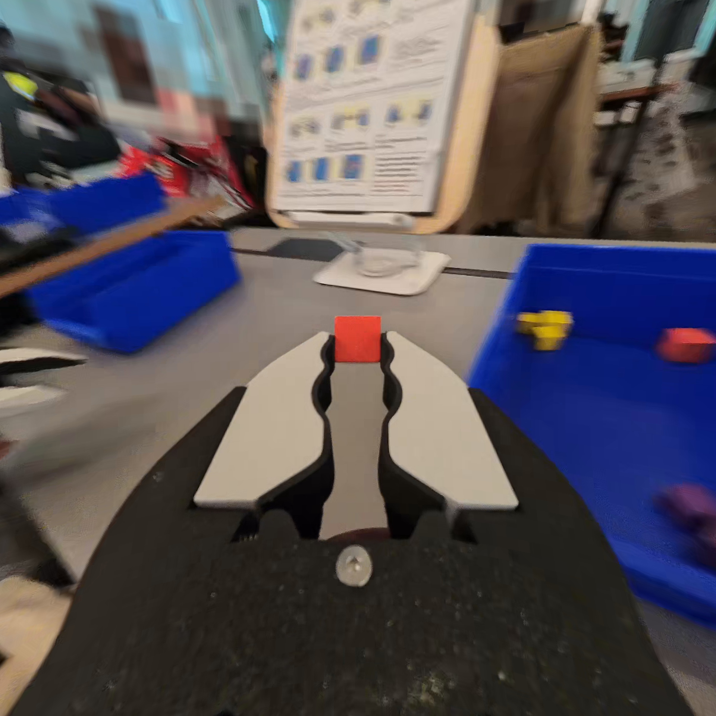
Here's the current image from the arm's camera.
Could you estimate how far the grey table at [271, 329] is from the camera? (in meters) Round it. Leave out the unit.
0.49
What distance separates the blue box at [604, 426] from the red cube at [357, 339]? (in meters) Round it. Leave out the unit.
0.27
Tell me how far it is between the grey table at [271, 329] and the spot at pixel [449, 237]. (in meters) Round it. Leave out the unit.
0.44
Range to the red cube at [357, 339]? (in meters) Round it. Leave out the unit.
0.13
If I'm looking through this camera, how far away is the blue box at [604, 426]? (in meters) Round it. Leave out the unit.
0.27
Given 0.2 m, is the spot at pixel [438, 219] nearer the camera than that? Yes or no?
no
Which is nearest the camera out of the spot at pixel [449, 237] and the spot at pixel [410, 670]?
spot at pixel [410, 670]
